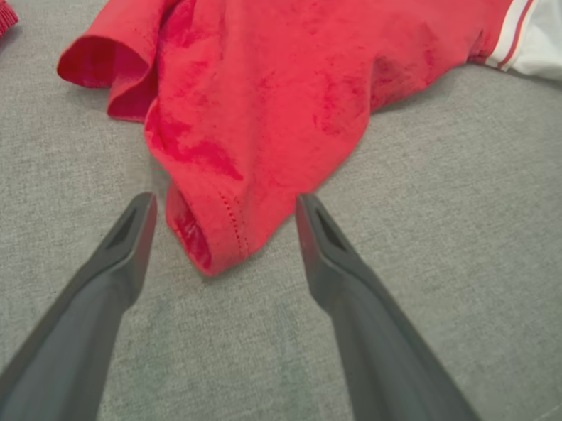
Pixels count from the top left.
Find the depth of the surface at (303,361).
The surface at (303,361) sits about 14.1 cm away.
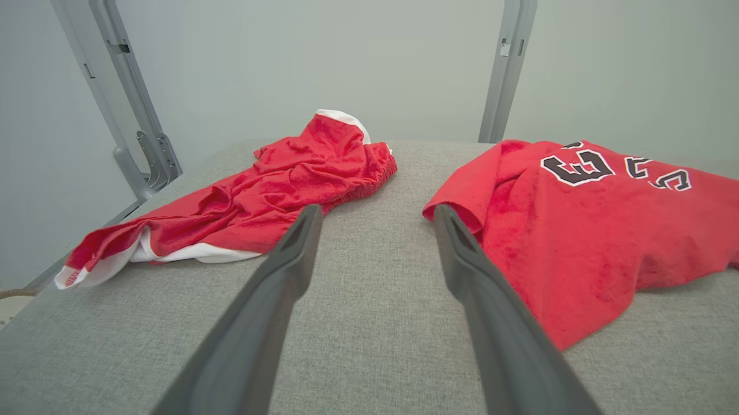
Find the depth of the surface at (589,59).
The surface at (589,59) sits about 65.3 cm away.
